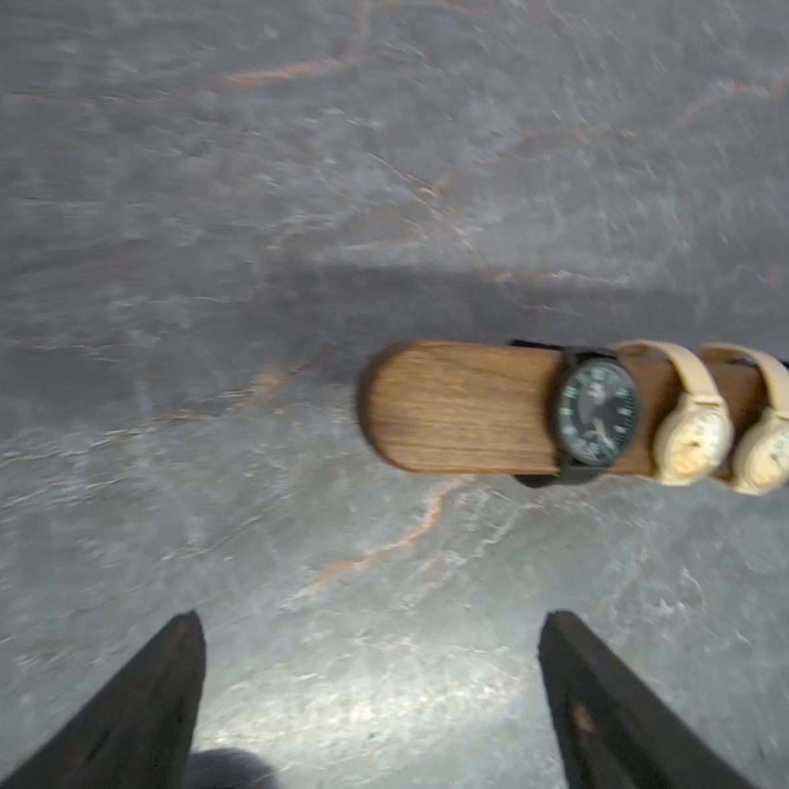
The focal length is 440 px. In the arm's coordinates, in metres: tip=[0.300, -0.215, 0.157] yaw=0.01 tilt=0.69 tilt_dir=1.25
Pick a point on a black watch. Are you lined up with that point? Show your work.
Black watch: at (592, 409)
Spot straight below the gripper: (293, 542)
Gap right in the picture ≈ 0.107 m
Gap up in the picture ≈ 0.057 m
Picture right, in the arm's axes = (cos(yaw), sin(yaw)) = (cos(0.01), sin(0.01)) = (1.000, 0.010)
Picture up, in the arm's axes = (-sin(yaw), cos(yaw)) = (-0.010, 1.000)
Move = gap right × picture right + gap up × picture up = 0.107 × (1.000, 0.010) + 0.057 × (-0.010, 1.000) = (0.106, 0.058) m
Goal = tip + move = (0.300, -0.215) + (0.106, 0.058) = (0.406, -0.157) m
Length of the move = √(0.106² + 0.058²) = 0.121 m
Lined up (within 0.02 m)? 0.121 ≥ 0.02, so no
